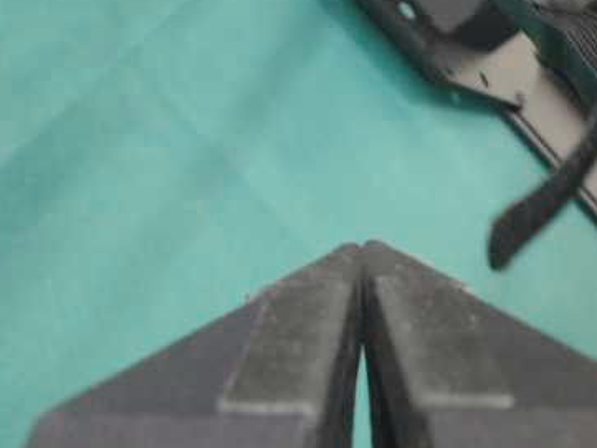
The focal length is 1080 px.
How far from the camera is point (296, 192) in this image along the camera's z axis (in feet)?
1.680

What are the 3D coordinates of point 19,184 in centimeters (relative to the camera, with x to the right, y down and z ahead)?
(-10.2, -1.4, 39.8)

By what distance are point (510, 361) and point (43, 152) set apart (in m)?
0.344

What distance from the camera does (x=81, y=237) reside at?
40.6 cm

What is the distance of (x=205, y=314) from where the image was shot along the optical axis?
1.421 ft

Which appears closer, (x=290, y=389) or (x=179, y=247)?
(x=290, y=389)

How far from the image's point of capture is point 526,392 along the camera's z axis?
0.274ft

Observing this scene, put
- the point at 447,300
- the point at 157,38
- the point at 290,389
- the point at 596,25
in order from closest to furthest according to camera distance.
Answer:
the point at 290,389 → the point at 447,300 → the point at 596,25 → the point at 157,38

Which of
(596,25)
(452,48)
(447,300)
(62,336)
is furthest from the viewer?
(452,48)

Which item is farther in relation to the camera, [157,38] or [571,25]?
[157,38]

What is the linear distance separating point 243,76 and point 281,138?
3.5cm

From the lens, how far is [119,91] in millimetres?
458

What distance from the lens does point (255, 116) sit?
1.694 ft

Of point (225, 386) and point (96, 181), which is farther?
point (96, 181)

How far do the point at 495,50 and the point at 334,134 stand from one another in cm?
18.2

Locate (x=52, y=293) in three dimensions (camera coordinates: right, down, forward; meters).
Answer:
(-0.087, 0.025, 0.385)

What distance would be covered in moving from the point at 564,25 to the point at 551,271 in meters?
0.459

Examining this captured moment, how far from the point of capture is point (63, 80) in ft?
1.437

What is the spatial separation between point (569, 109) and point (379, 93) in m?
0.223

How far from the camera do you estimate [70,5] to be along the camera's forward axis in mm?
461

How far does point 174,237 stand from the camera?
44.1 centimetres

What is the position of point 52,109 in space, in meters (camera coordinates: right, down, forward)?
(-0.096, -0.045, 0.426)

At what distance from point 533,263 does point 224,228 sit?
0.250 m
